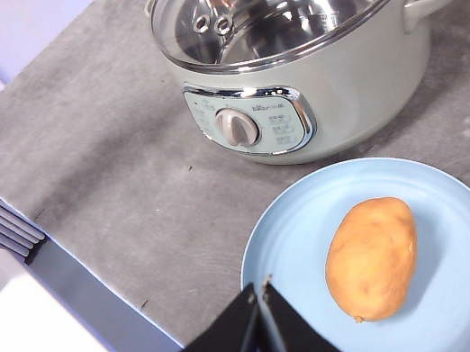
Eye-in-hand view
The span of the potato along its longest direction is 9.0 cm.
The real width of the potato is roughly 6.2 cm.
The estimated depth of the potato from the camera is 27.6 cm.
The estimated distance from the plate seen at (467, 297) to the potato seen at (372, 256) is 8.2 cm.
